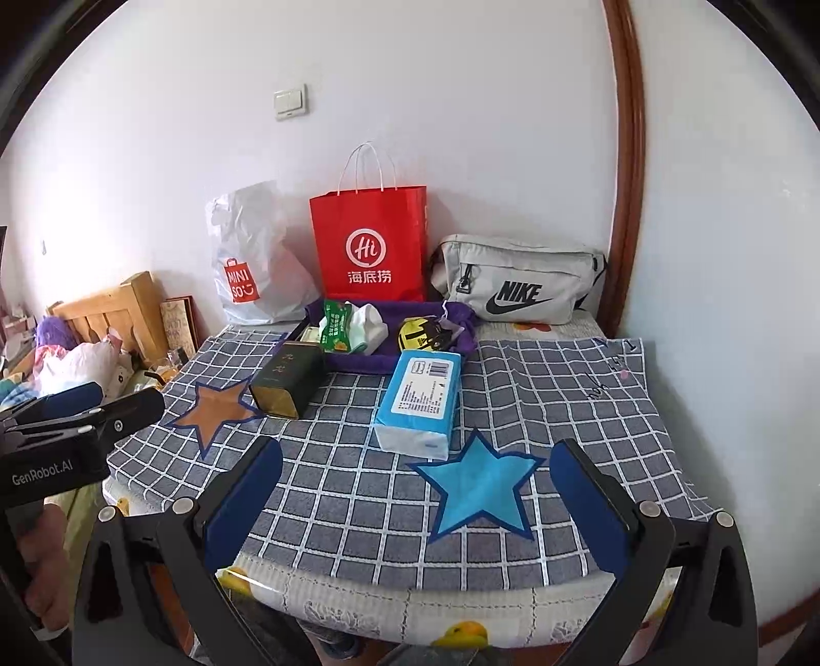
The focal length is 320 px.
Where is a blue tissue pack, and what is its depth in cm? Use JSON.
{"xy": [414, 417], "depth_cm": 37.0}
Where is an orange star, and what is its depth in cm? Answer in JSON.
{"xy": [214, 408], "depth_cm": 45.5}
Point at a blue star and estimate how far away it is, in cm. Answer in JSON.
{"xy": [476, 484], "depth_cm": 34.2}
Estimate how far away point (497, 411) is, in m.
0.446
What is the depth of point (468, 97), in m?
0.536
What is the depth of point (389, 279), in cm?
66.4
